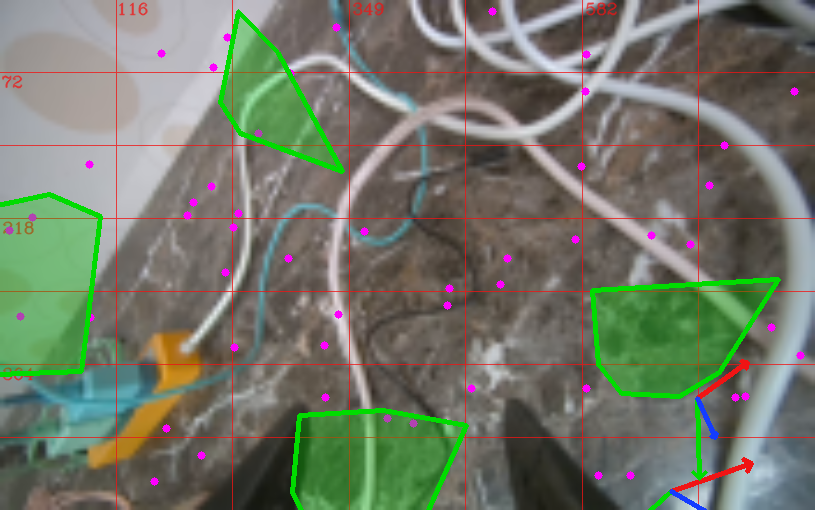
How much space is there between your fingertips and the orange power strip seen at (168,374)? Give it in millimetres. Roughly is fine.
287 mm.

